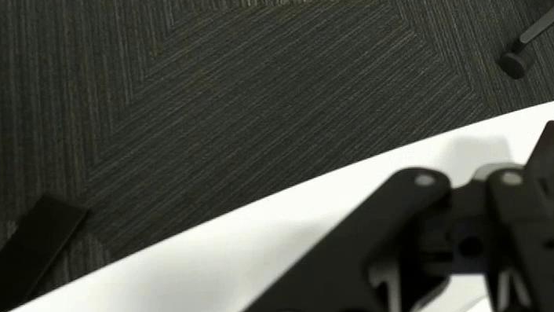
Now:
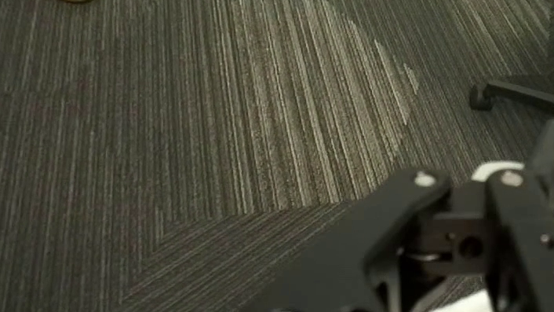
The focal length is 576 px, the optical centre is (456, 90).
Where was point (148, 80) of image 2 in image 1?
out of view
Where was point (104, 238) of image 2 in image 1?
[118, 22]
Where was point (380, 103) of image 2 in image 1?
out of view
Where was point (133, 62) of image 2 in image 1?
out of view
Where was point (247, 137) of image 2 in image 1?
out of view
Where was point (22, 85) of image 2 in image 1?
out of view
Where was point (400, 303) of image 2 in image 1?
on the gripper
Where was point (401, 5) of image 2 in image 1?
out of view
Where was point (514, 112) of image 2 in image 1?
out of view
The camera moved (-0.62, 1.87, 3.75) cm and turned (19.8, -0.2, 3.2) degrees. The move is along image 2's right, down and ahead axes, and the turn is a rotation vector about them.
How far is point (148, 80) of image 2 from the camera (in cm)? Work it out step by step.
Same point in image 1: out of view, so can't triangulate
Depth by eye ≈ 113.8 cm
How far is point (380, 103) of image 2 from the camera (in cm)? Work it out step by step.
Same point in image 1: out of view, so can't triangulate
Depth by eye ≈ 128.4 cm
